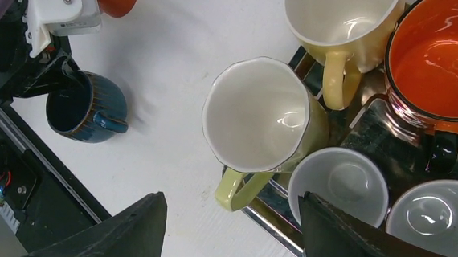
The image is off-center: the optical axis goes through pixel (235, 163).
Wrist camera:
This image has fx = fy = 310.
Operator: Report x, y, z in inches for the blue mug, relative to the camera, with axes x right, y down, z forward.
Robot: (-6.4, -2.1, 13.6)
